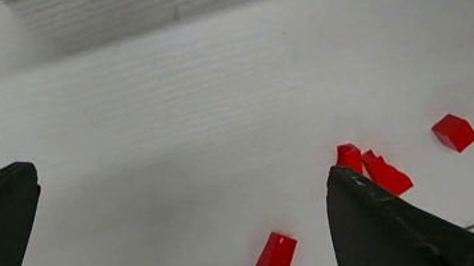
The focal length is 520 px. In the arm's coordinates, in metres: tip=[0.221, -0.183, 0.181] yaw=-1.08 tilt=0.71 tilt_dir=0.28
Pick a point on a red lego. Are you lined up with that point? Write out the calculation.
Red lego: pixel (452, 129)
Going straight down, the gripper lands at: (142, 91)
Gap right in the image ≈ 0.197 m
Gap up in the image ≈ -0.027 m
Image right, in the arm's axes = (cos(yaw), sin(yaw)) = (cos(-1.08), sin(-1.08)) = (0.471, -0.882)
Image up, in the arm's axes = (-sin(yaw), cos(yaw)) = (0.882, 0.471)
Move = gap right * image right + gap up * image up = 0.197 * (0.471, -0.882) + (-0.027) * (0.882, 0.471) = (0.069, -0.186) m
Target = tip + move = (0.221, -0.183) + (0.069, -0.186) = (0.290, -0.369) m
Distance to move = sqrt(0.069^2 + (-0.186)^2) = 0.198 m
Lined up (within 0.02 m)? 0.198 >= 0.02, so no
